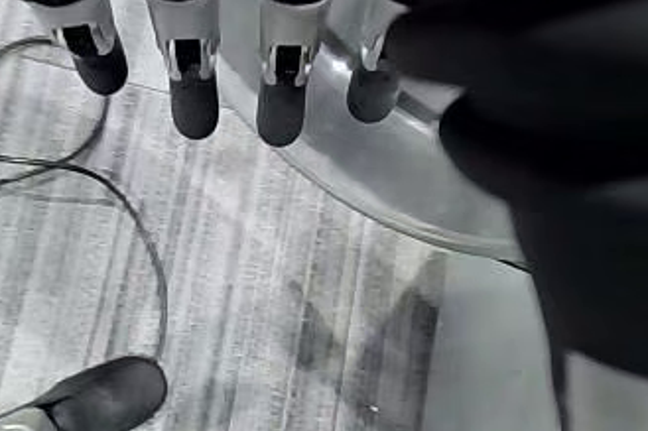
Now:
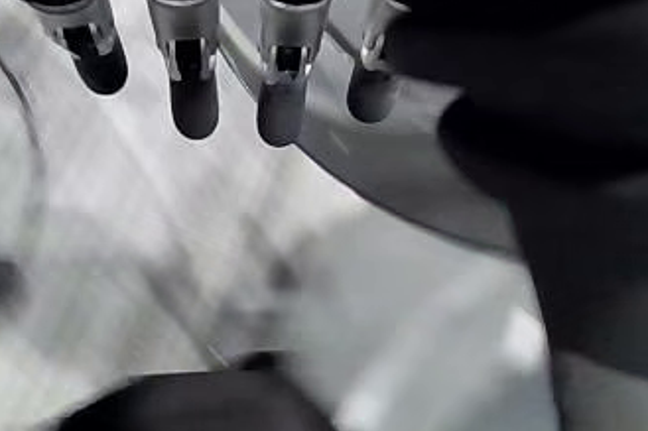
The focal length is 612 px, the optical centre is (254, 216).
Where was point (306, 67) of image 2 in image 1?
on the gripper
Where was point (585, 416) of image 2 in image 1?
on the gripper
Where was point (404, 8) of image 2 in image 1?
on the gripper
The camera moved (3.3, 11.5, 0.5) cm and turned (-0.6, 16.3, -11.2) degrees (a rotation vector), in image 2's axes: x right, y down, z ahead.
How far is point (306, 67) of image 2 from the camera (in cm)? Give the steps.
Match in image 1: it moves with the camera, so can't triangulate
Estimated depth ≈ 15.8 cm
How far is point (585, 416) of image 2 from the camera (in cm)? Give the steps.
Match in image 1: it moves with the camera, so can't triangulate
Estimated depth ≈ 7.3 cm
